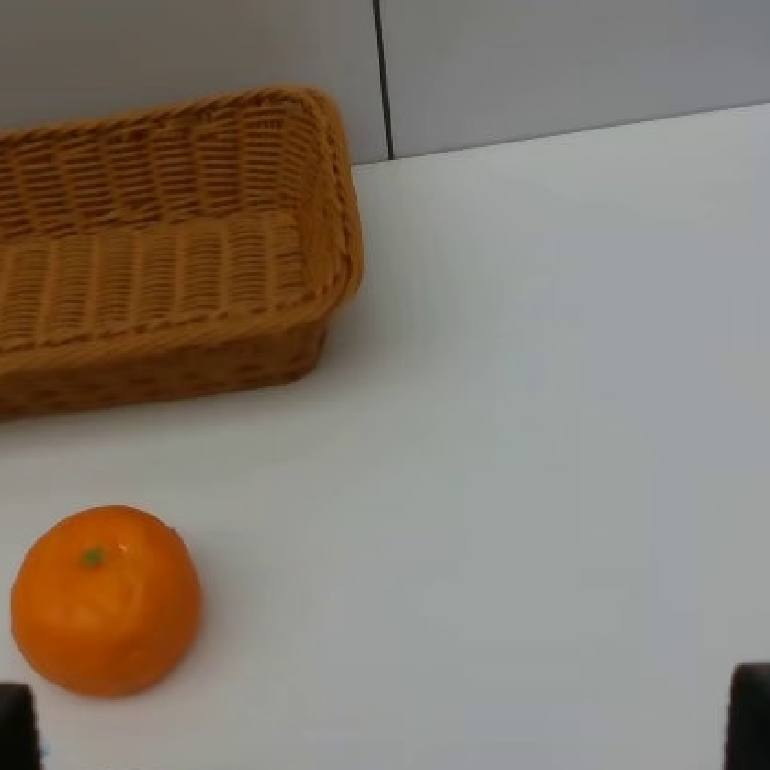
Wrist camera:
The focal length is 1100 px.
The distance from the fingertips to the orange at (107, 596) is 0.30m.
